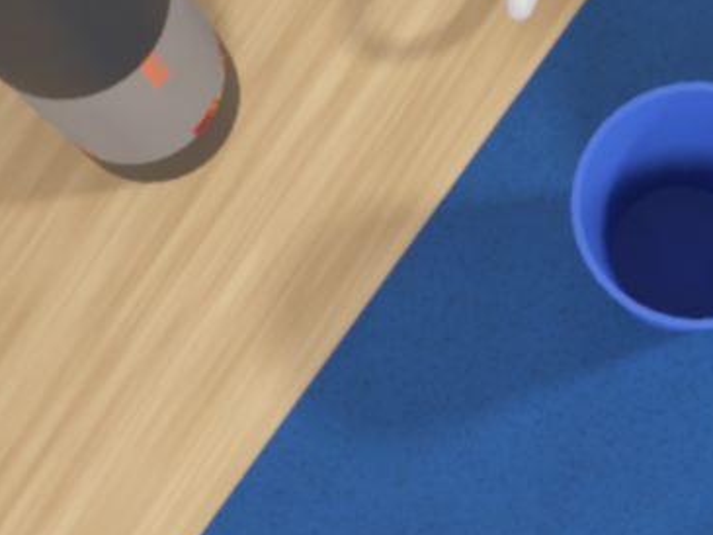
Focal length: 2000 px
The cup at (698, 205) lies at roughly eighty-three centimetres from the camera.
The distance from the camera to the spot at pixel (157, 65) is seventy-two centimetres.
The spot at pixel (340, 4) appears at a camera distance of eighty-six centimetres.
Looking through the camera, the spot at pixel (145, 14) is about sixty-nine centimetres away.
The image puts the spot at pixel (139, 139) at a depth of seventy-eight centimetres.
The camera sees the spot at pixel (596, 198) at a depth of seventy-six centimetres.
In camera coordinates, the spot at pixel (399, 88) has a depth of eighty-five centimetres.
